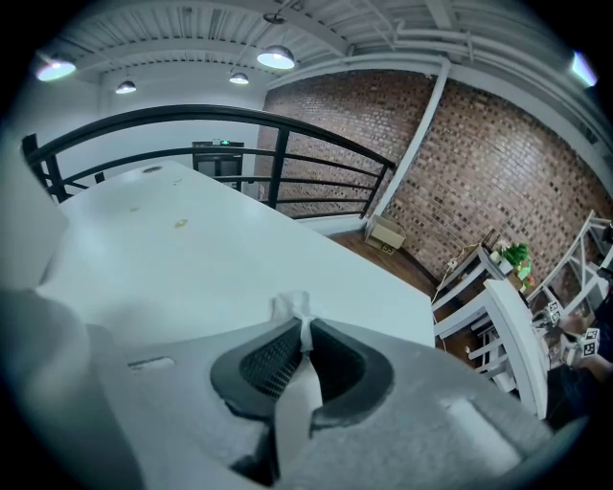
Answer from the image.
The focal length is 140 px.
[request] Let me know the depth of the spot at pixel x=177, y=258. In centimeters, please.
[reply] 11.8 cm.
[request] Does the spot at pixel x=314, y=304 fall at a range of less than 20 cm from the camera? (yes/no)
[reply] Yes.
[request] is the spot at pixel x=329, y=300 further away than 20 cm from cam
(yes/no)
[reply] No.
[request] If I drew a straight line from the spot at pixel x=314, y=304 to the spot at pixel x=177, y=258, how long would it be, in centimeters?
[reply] 14.6 cm.
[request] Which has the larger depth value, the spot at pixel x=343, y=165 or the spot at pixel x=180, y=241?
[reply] The spot at pixel x=343, y=165.
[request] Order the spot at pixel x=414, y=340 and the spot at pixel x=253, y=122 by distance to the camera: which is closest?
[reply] The spot at pixel x=414, y=340.
